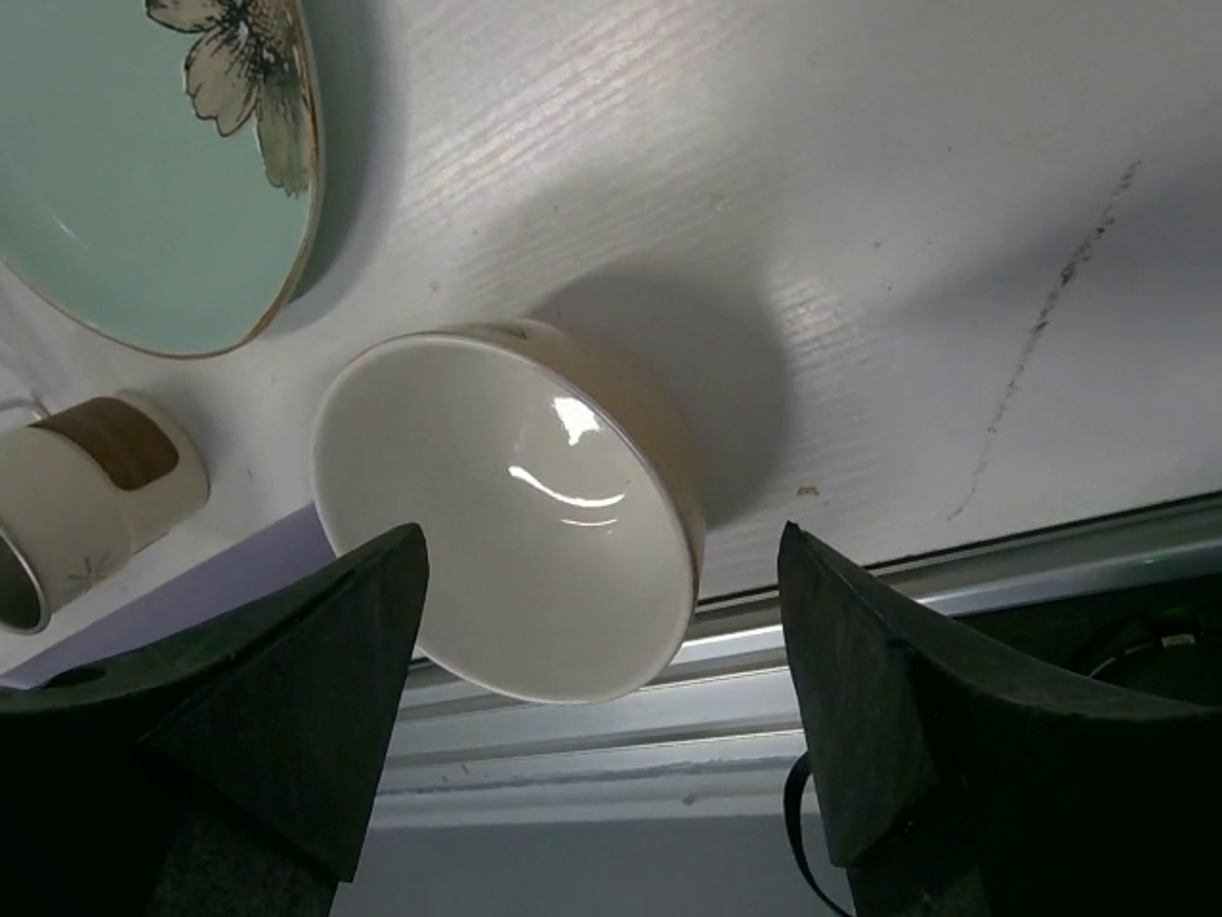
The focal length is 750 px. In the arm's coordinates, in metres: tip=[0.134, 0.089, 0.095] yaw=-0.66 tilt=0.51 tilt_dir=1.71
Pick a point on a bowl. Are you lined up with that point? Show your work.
Bowl: pixel (541, 459)
Where the gripper would land: (655, 469)
Offset right in the image ≈ -0.065 m
Offset up in the image ≈ -0.044 m
Image right, in the arm's axes = (cos(yaw), sin(yaw)) = (cos(-0.66), sin(-0.66)) = (0.790, -0.613)
Image up, in the arm's axes = (-sin(yaw), cos(yaw)) = (0.613, 0.790)
Move = offset right * image right + offset up * image up = -0.065 * (0.790, -0.613) + (-0.044) * (0.613, 0.790) = (-0.078, 0.005) m
Goal = tip + move = (0.134, 0.089) + (-0.078, 0.005) = (0.056, 0.094) m
Length of the move = sqrt((-0.078)^2 + 0.005^2) = 0.078 m
Lined up (within 0.02 m)? 0.078 >= 0.02, so no
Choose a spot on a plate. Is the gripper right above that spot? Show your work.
Plate: pixel (163, 142)
Where the gripper would land: (655, 469)
Offset right in the image ≈ -0.196 m
Offset up in the image ≈ 0.057 m
Image right, in the arm's axes = (cos(yaw), sin(yaw)) = (cos(-0.66), sin(-0.66)) = (0.790, -0.613)
Image up, in the arm's axes = (-sin(yaw), cos(yaw)) = (0.613, 0.790)
Move = offset right * image right + offset up * image up = -0.196 * (0.790, -0.613) + 0.057 * (0.613, 0.790) = (-0.120, 0.165) m
Goal = tip + move = (0.134, 0.089) + (-0.120, 0.165) = (0.014, 0.254) m
Length of the move = sqrt((-0.120)^2 + 0.165^2) = 0.204 m
Lined up (within 0.02 m)? 0.204 >= 0.02, so no
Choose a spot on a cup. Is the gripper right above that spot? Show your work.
Cup: pixel (104, 476)
Where the gripper would land: (655, 469)
Offset right in the image ≈ -0.240 m
Offset up in the image ≈ -0.066 m
Image right, in the arm's axes = (cos(yaw), sin(yaw)) = (cos(-0.66), sin(-0.66)) = (0.790, -0.613)
Image up, in the arm's axes = (-sin(yaw), cos(yaw)) = (0.613, 0.790)
Move = offset right * image right + offset up * image up = -0.240 * (0.790, -0.613) + (-0.066) * (0.613, 0.790) = (-0.230, 0.095) m
Goal = tip + move = (0.134, 0.089) + (-0.230, 0.095) = (-0.096, 0.184) m
Length of the move = sqrt((-0.230)^2 + 0.095^2) = 0.249 m
Lined up (within 0.02 m)? 0.249 >= 0.02, so no
